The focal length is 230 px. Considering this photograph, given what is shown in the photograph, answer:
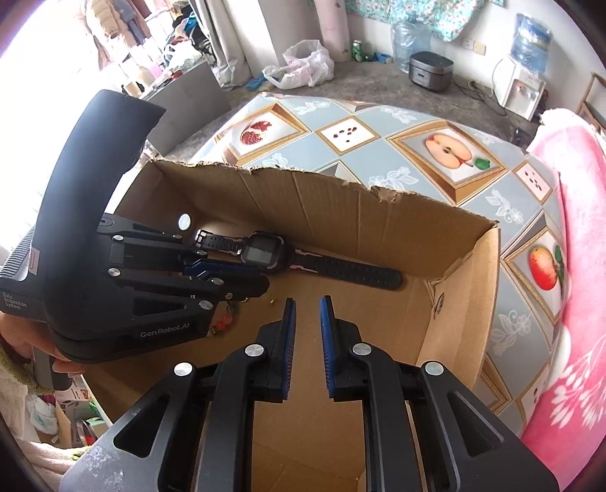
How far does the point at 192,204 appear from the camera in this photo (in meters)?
0.252

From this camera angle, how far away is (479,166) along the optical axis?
0.748 feet

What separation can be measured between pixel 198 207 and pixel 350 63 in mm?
1659

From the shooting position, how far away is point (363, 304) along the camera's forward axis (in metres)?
0.198

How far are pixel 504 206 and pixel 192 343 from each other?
1.265 feet

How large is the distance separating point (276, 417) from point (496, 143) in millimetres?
450

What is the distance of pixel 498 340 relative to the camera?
0.492 ft

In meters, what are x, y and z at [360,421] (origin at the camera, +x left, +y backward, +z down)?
(-0.045, -0.158, 0.152)

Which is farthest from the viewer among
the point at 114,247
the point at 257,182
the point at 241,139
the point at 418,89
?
the point at 418,89

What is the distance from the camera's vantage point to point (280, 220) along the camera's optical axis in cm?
20.0

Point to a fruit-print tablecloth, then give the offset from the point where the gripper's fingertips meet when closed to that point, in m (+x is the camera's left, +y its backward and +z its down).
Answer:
[398,125], offset (-0.126, -0.152, -0.209)

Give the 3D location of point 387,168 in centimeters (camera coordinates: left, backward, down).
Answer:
(-9.2, -25.3, -9.2)

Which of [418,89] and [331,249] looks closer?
[331,249]

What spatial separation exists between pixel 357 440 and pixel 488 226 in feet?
0.644

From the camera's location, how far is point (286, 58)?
1.112 m

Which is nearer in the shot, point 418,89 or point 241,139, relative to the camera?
point 241,139

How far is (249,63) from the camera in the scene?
4.031 feet

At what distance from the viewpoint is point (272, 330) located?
0.091 metres
